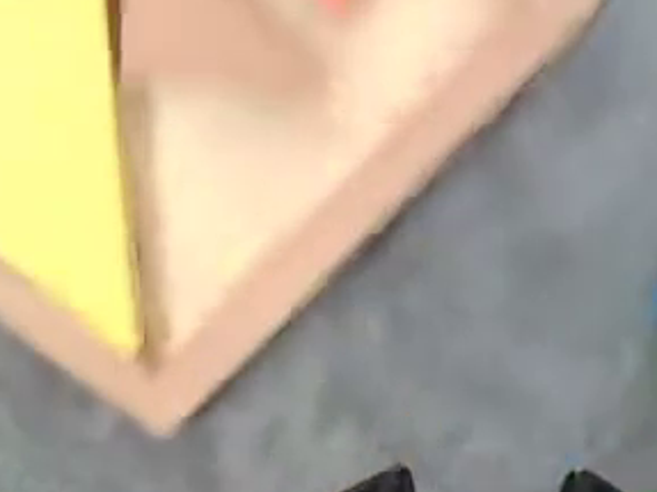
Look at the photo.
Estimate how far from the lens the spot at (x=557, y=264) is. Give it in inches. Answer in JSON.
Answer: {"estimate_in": 8.2}
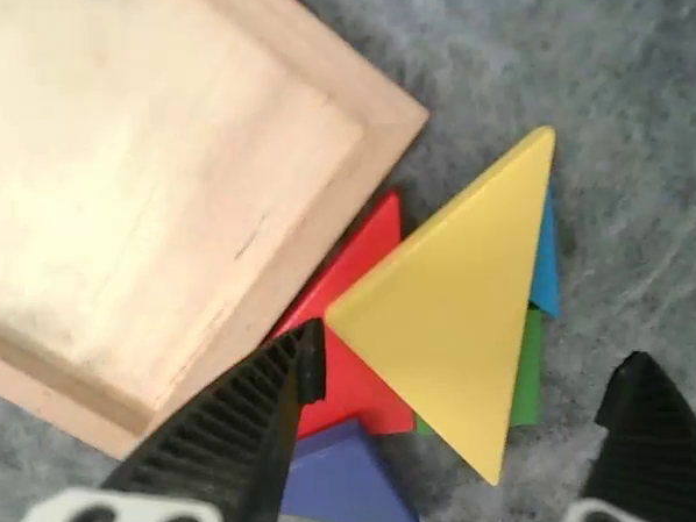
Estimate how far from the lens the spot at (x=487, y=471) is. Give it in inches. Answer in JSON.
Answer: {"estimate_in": 5.7}
